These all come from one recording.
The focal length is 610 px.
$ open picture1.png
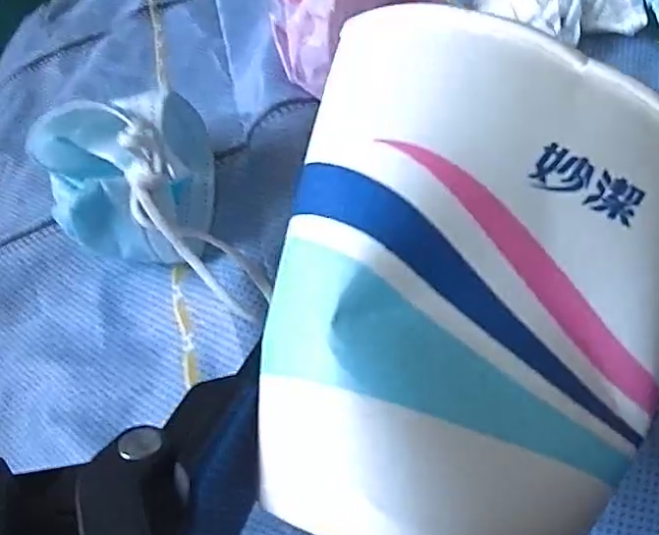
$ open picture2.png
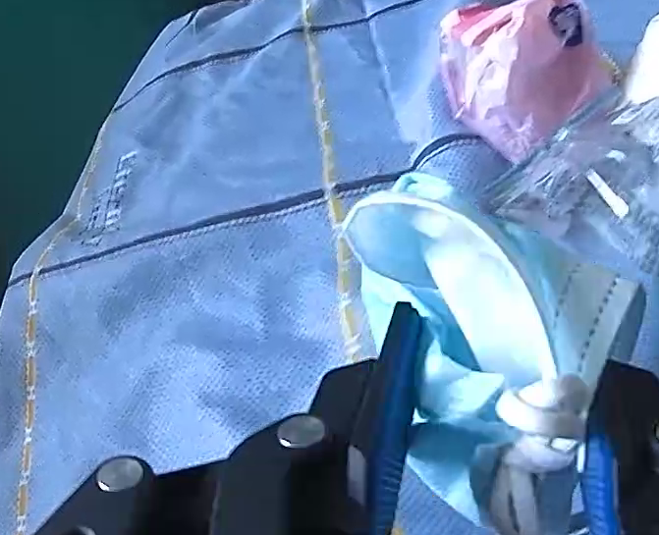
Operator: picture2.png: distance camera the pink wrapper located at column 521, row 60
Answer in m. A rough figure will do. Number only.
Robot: 0.21
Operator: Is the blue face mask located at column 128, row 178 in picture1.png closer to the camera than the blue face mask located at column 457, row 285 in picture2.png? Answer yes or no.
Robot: no
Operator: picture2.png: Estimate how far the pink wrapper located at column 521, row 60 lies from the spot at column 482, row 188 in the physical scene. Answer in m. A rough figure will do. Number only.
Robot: 0.05
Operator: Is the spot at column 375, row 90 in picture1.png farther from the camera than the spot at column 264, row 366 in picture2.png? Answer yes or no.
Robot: no
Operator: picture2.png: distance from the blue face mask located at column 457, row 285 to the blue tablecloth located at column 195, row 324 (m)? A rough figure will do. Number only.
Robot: 0.16
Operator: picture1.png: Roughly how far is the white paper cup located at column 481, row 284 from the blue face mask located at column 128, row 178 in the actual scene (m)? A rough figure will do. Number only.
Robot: 0.14
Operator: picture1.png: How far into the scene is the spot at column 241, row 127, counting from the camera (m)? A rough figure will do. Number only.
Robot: 0.25
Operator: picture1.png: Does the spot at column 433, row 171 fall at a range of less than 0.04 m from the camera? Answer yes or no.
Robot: no
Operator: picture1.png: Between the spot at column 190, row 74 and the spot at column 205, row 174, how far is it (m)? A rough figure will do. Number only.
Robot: 0.10
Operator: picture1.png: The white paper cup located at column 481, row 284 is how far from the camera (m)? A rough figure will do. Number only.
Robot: 0.08
